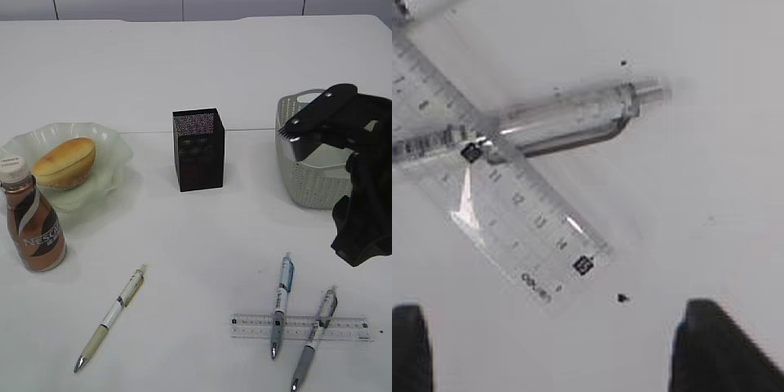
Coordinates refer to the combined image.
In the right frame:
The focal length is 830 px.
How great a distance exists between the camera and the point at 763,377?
0.096 m

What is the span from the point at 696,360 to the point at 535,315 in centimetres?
17.4

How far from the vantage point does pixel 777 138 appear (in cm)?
27.0

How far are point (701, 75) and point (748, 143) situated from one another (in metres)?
0.027

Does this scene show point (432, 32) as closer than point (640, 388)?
Yes

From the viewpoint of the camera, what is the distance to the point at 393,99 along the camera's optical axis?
0.793ft

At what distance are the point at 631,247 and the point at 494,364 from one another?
5.9 centimetres

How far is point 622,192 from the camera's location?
0.267 meters

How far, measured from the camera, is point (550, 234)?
25.9 centimetres

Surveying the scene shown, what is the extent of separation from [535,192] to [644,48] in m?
0.056

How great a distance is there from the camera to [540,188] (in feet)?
0.835

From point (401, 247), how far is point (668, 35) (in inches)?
4.20

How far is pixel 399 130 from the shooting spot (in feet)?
0.805

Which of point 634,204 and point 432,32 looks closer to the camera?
point 432,32

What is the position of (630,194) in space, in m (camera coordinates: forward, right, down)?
(0.268, 0.014, -0.001)

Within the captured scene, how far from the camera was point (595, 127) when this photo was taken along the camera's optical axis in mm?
254

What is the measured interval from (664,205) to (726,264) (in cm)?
3.0

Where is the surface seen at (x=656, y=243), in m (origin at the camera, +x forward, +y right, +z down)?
(0.273, 0.022, 0.015)

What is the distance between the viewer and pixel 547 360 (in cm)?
27.8

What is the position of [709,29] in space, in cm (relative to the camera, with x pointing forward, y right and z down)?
(25.9, 3.8, -5.2)
